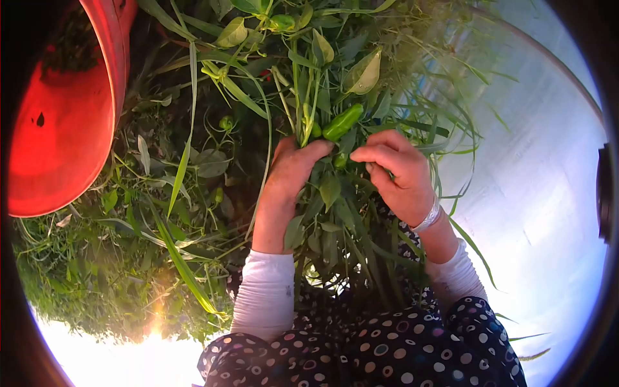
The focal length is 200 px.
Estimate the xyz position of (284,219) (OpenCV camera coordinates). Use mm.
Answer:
(-34, 32, 252)

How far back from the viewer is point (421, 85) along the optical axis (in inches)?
19.02

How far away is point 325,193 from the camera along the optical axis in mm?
238

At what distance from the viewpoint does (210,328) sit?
0.380 m

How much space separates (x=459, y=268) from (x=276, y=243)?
0.865ft

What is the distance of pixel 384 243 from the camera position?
35.8 centimetres

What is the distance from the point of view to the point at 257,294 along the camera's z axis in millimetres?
240

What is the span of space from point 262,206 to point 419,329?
9.04 inches

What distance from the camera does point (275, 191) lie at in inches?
9.15

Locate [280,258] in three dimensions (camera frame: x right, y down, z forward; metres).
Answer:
(-0.040, 0.085, 0.252)

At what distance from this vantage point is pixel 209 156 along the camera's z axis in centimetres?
27.8

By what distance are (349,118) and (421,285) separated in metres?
0.326

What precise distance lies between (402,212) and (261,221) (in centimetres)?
17.2

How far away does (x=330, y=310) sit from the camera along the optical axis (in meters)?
0.368

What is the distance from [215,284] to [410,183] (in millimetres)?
349

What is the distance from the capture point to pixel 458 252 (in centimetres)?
21.6

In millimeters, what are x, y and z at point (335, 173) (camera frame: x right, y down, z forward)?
(33, -29, 271)

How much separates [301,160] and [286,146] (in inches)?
1.26
